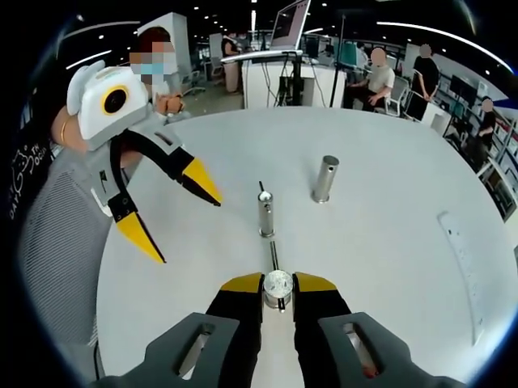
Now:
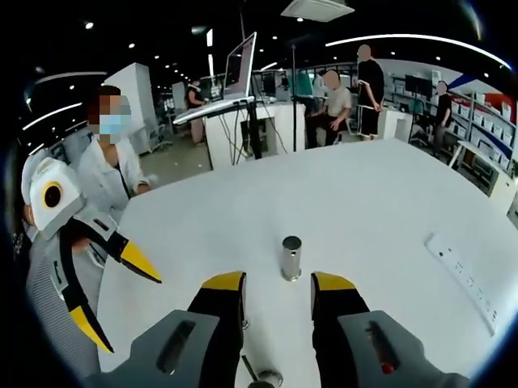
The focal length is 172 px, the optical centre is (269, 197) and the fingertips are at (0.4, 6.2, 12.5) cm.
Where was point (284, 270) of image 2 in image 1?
[315, 190]
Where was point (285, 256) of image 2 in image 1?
[321, 173]
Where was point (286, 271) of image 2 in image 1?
[316, 190]
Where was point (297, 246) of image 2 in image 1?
[335, 163]
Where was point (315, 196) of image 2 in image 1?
[349, 145]
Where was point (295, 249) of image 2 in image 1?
[332, 165]
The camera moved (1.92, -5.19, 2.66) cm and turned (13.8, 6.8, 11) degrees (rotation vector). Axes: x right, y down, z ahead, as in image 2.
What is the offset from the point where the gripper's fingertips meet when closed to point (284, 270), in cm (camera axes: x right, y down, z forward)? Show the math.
Match in image 1: (315, 190)
Lens distortion: too large to triangulate
Depth by eye: about 19.4 cm
Right of the camera: about 1.8 cm
Down from the camera: about 8.7 cm
From the fingertips = (right, down, depth) - fingertips = (1.8, 8.7, 19.4) - (0.4, 6.2, 12.5) = (1.4, 2.5, 6.9) cm
Between the fingers? no
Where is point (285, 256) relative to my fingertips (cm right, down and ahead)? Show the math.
Match in image 1: (321, 173)
Lens distortion: too large to triangulate
Depth by eye: about 17.6 cm
Right of the camera: about 1.6 cm
Down from the camera: about 6.3 cm
From the fingertips = (right, down, depth) - fingertips = (1.6, 6.3, 17.6) - (0.4, 6.2, 12.5) = (1.2, 0.1, 5.1) cm
Between the fingers? no
